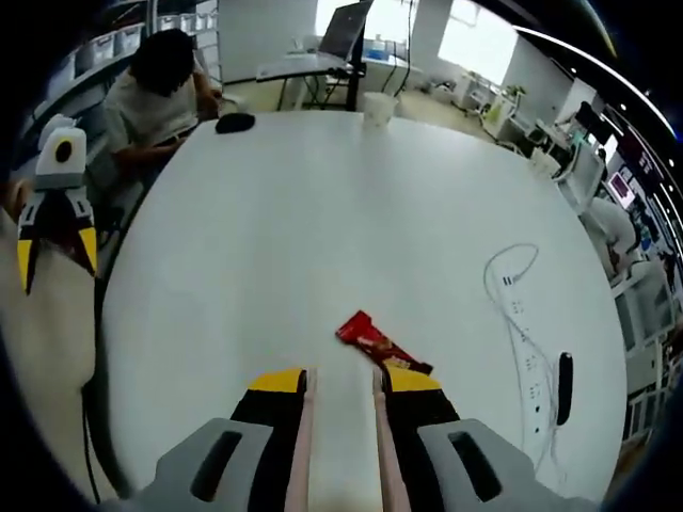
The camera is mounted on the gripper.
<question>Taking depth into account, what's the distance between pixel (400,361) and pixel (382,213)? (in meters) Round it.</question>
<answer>Somewhere around 0.19 meters.</answer>
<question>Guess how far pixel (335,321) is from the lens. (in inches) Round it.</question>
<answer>The camera is 9 inches from pixel (335,321).</answer>
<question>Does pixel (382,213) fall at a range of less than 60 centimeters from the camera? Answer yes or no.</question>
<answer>yes</answer>
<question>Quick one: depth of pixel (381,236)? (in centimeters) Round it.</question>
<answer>The depth is 28 centimeters.</answer>
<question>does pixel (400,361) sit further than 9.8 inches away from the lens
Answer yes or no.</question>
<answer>no</answer>
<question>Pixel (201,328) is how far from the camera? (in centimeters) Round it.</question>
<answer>Its depth is about 20 centimeters.</answer>
